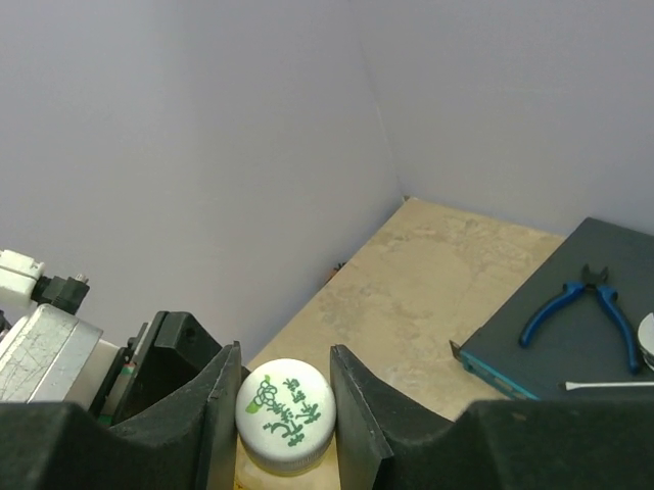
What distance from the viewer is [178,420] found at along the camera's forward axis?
76 millimetres

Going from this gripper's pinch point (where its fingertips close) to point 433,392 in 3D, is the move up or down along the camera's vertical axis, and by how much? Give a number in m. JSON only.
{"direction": "down", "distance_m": 0.159}

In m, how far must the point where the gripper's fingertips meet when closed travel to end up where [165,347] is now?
0.081

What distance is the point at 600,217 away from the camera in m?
0.654

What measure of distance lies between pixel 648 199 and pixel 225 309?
24.20 inches

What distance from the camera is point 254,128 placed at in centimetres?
65.8

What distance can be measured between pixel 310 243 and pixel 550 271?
1.245ft

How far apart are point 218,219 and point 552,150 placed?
1.594ft

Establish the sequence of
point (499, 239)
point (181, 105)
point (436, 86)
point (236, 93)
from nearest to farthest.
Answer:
point (181, 105) → point (236, 93) → point (436, 86) → point (499, 239)

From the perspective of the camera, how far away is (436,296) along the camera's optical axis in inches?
28.08

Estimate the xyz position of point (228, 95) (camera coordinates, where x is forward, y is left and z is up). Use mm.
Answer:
(615, 139, 210)

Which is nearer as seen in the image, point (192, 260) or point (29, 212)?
point (29, 212)

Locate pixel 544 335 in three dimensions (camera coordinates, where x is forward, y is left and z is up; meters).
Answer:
(0.560, -0.265, -0.111)

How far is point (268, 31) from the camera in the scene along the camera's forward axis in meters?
0.627

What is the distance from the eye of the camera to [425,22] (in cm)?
64.3

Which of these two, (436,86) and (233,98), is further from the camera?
(436,86)

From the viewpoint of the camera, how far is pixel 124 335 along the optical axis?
24.18 inches

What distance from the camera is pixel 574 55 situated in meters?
0.539

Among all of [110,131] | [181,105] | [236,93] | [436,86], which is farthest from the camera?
[436,86]

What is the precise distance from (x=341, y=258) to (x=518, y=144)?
0.364 m

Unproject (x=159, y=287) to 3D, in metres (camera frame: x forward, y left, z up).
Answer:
(0.629, 0.244, -0.062)

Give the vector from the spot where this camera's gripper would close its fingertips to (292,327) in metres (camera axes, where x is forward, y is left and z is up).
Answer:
(0.623, 0.047, -0.105)

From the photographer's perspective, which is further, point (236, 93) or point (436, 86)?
point (436, 86)

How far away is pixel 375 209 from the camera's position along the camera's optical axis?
0.889 metres

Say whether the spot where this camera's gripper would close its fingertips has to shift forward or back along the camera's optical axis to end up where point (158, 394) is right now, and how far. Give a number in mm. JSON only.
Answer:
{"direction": "forward", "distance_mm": 56}

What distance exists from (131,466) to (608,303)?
0.612 meters

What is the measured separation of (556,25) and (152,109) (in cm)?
49.4
